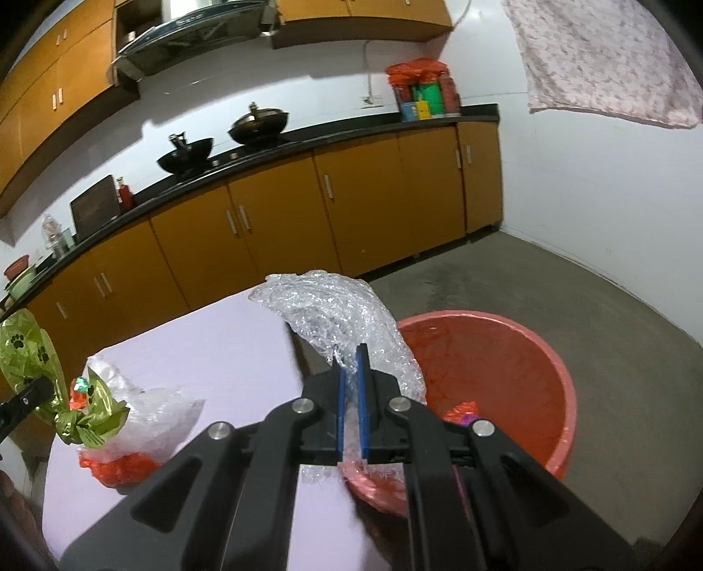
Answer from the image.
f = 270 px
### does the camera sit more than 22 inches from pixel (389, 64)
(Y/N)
Y.

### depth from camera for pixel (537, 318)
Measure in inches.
36.0

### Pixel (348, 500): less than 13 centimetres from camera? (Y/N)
N.

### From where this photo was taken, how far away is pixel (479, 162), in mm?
1317

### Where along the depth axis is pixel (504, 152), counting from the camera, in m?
1.317

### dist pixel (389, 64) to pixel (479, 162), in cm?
96.7

